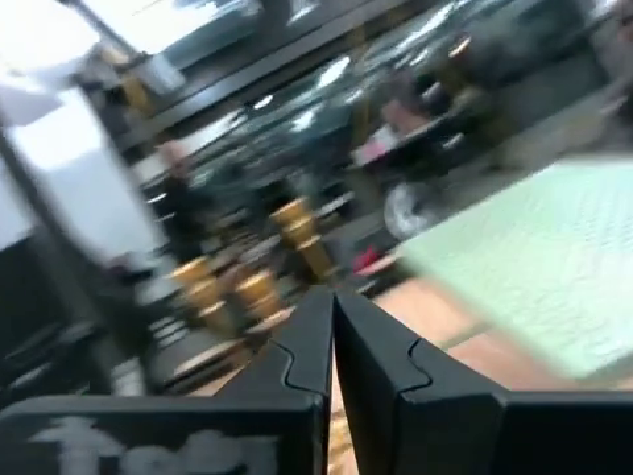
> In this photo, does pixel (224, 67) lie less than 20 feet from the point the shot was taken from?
yes
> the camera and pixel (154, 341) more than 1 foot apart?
yes
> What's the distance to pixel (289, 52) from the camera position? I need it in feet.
Along the camera's viewing axis, pixel (289, 52) is 11.8 feet out.
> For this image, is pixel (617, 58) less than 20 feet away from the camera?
yes
